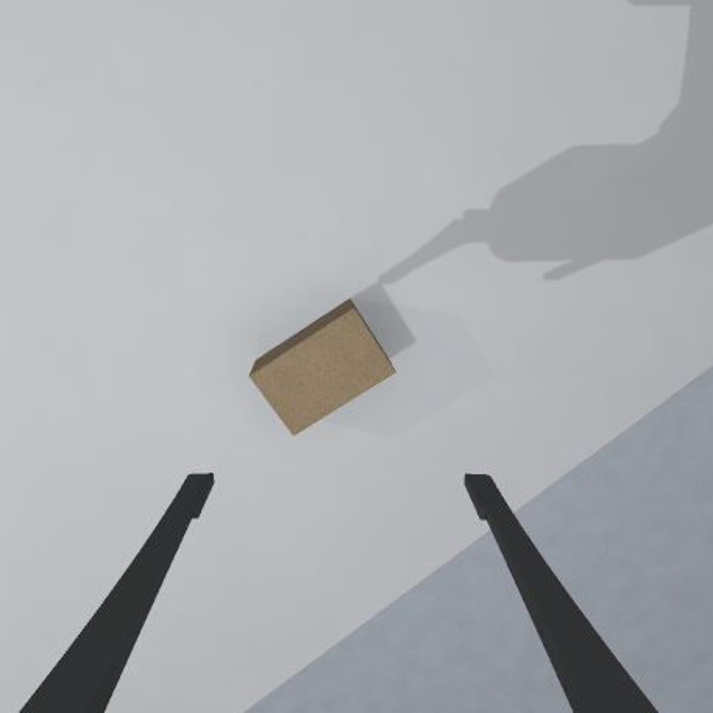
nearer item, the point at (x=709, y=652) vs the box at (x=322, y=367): The box at (x=322, y=367).
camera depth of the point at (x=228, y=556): 381 millimeters.
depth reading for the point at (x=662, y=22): 312 millimeters.
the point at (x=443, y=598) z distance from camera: 1233 millimeters.
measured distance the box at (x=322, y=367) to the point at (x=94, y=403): 169 millimeters.
